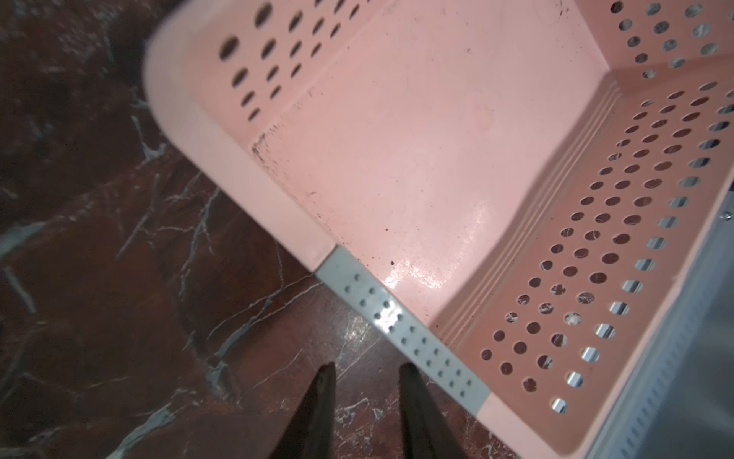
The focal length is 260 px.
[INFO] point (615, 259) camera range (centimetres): 15.7
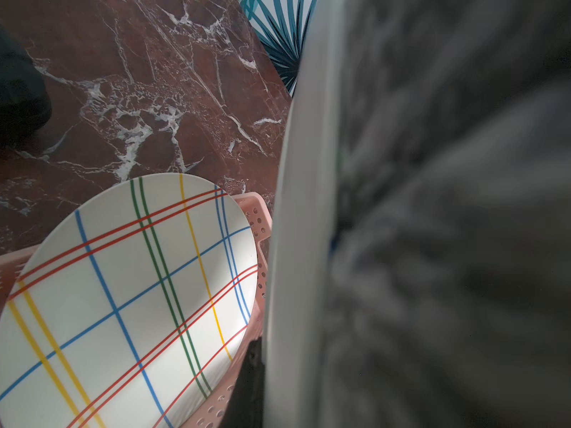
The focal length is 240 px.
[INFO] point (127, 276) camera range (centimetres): 20.3
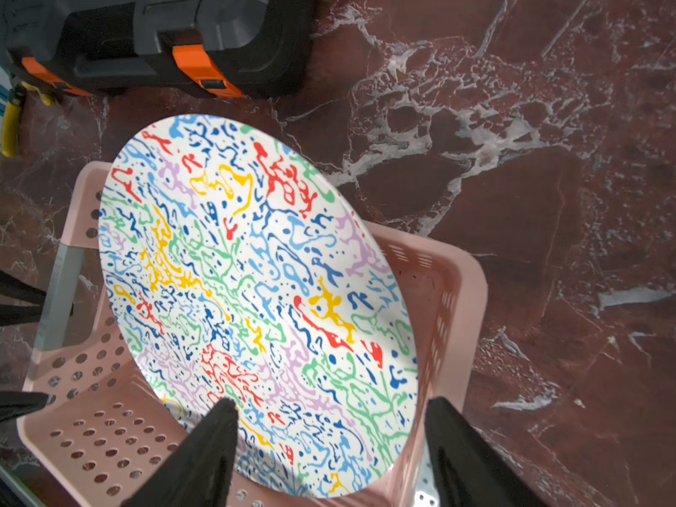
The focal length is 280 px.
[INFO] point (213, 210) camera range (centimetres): 16.8
